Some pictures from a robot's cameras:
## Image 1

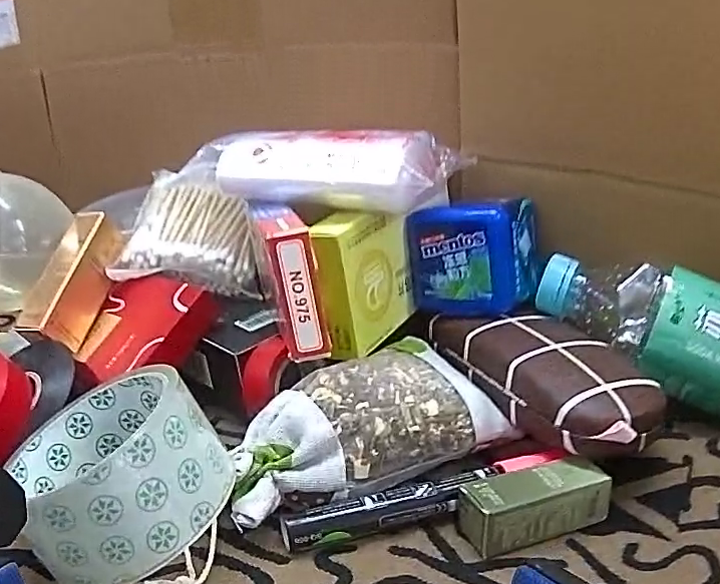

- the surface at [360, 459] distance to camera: 305 mm
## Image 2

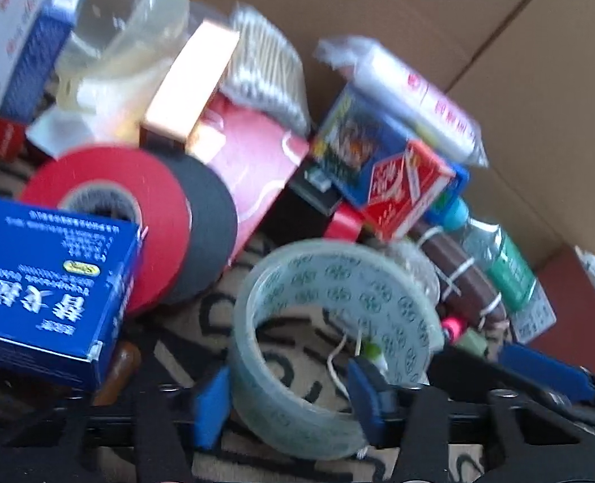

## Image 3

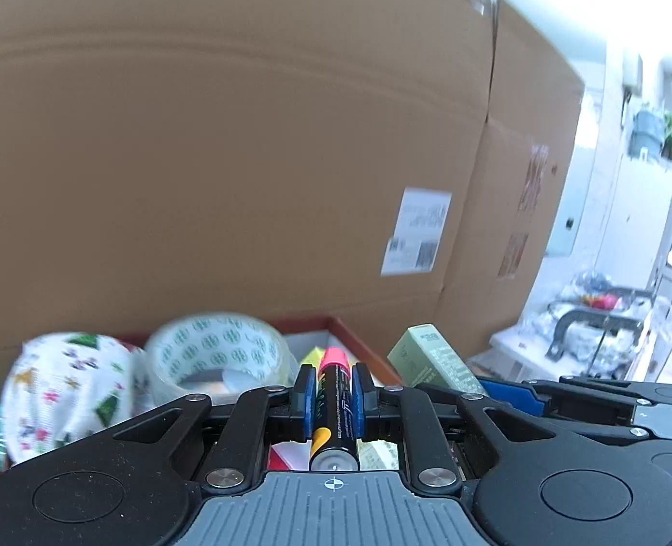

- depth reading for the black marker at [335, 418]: 102 mm
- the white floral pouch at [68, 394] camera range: 135 mm
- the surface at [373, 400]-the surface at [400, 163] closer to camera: the surface at [373, 400]
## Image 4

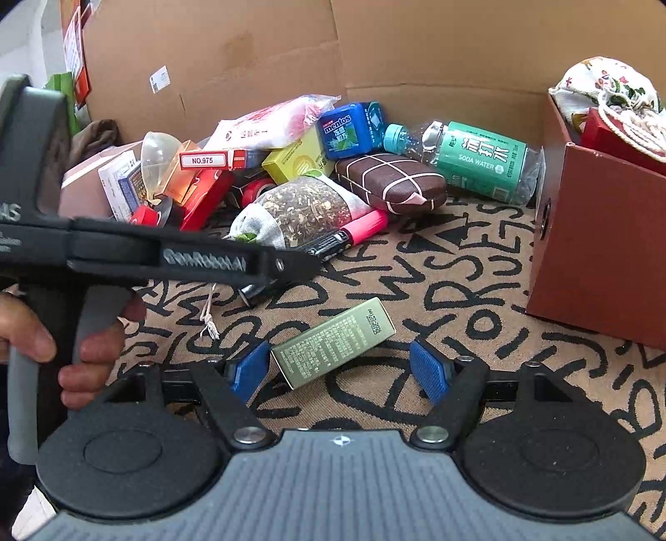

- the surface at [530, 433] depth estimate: 50 mm
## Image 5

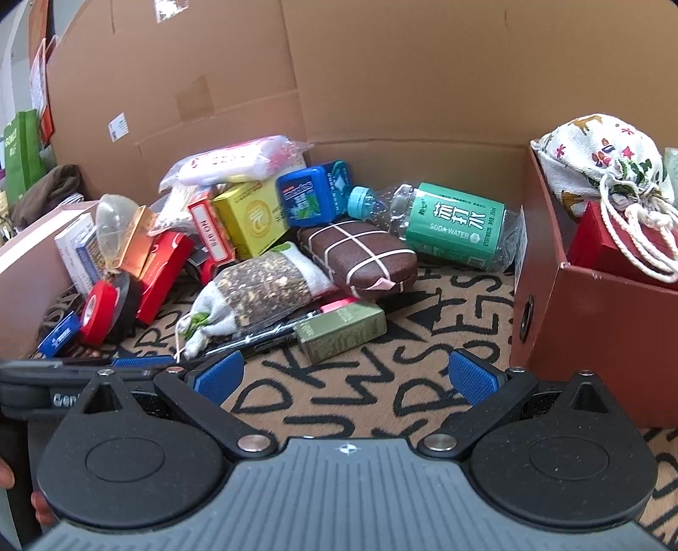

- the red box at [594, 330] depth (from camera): 100 mm
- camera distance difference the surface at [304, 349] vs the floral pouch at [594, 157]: 99 mm
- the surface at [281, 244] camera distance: 303 mm
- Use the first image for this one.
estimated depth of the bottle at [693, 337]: 338 mm
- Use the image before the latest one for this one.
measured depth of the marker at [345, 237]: 247 mm
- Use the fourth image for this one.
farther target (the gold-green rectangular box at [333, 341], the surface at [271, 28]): the surface at [271, 28]
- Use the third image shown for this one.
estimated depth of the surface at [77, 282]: 213 mm
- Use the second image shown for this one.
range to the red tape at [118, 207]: 157 mm
